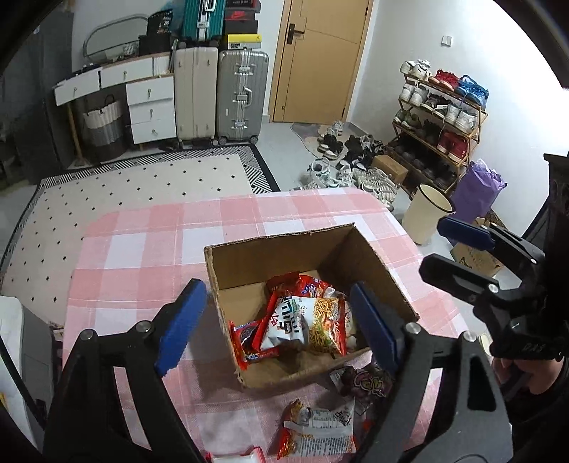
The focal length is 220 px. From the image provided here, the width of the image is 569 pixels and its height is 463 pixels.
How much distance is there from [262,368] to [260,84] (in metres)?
2.03

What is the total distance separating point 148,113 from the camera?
4.867ft

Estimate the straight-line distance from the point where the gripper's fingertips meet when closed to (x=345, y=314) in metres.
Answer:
0.19

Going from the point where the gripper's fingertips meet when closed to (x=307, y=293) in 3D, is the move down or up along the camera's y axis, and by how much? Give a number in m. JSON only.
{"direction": "down", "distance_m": 0.052}

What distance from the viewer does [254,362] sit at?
26.0 cm

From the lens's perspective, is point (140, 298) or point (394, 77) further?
point (394, 77)

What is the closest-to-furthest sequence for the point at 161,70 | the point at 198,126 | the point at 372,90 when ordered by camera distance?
the point at 161,70 < the point at 198,126 < the point at 372,90

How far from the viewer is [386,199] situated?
1629 mm

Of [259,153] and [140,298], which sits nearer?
[140,298]

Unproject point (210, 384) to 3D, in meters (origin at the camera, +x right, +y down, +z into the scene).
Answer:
(-0.090, 0.206, 0.233)

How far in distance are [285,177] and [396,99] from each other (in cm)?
188.6

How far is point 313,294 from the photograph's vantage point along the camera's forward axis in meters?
0.30

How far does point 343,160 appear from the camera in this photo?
2.00 metres

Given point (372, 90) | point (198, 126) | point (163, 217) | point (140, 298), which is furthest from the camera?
point (372, 90)

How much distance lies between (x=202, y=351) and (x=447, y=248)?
198.4cm

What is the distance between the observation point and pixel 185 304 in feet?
0.31

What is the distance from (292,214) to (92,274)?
448mm

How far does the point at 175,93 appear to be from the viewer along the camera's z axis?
4.836 ft

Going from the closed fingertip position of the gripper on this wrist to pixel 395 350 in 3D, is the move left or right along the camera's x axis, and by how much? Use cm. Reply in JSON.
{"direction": "right", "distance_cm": 4.5}

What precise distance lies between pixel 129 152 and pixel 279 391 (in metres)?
2.24

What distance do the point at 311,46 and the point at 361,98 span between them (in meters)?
1.12

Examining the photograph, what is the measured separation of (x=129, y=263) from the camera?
34.2cm

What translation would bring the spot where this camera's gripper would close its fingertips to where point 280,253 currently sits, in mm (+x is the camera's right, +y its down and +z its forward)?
(4, -1, 185)

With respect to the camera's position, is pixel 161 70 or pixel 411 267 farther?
pixel 161 70

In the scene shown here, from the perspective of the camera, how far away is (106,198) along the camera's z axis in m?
1.21

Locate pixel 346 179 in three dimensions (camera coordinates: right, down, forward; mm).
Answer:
(550, -401, 1679)

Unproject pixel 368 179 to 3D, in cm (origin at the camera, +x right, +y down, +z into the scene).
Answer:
(79.7, -44.1, 178.5)
